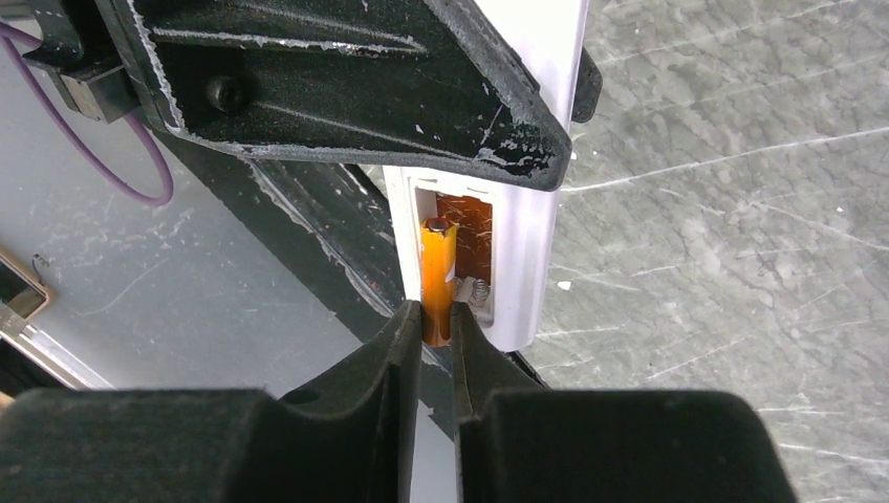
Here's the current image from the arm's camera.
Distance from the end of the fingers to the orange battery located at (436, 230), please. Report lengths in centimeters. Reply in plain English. It measures 3.8 cm.
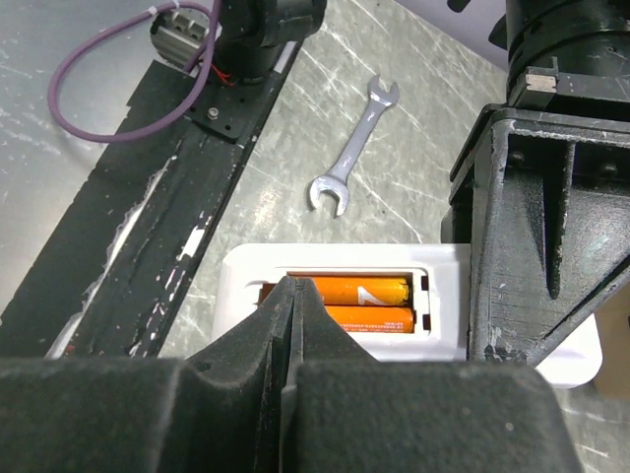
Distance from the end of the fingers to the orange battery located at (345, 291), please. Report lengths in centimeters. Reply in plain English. It measures 1.8 cm.
